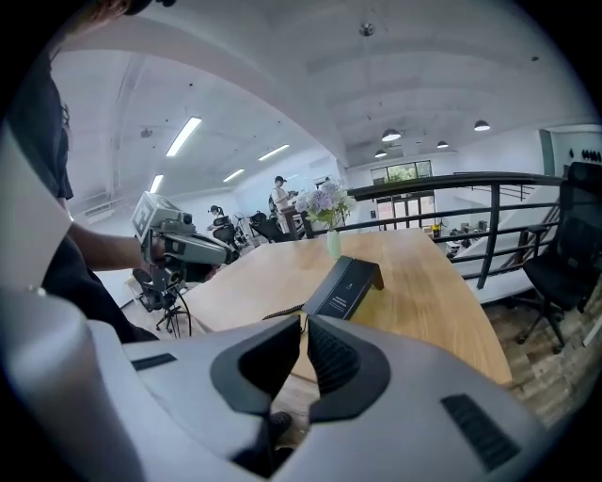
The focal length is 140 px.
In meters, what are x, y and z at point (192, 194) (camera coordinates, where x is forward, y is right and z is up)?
(4.444, -4.219, 1.897)

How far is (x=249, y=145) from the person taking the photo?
12.915 ft

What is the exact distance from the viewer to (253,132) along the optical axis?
337.8cm

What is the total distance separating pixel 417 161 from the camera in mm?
4339

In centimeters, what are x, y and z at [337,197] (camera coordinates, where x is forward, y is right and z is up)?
(48.7, 12.1, 16.8)

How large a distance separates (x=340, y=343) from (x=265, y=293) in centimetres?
48.9

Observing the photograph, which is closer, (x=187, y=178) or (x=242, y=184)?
(x=187, y=178)

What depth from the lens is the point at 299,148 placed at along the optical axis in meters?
4.168

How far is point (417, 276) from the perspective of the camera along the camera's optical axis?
0.355 metres

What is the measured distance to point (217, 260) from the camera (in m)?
0.182

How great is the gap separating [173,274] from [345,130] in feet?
17.472

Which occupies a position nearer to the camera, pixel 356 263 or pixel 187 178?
pixel 356 263

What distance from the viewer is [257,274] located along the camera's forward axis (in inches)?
26.99

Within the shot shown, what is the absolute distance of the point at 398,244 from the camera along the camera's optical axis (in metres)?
0.571

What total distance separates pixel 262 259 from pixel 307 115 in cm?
252.9

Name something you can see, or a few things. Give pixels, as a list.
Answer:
- dark railing (494, 205)

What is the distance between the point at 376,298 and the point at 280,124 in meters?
4.700

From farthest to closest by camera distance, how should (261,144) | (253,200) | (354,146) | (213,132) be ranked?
(253,200)
(354,146)
(261,144)
(213,132)
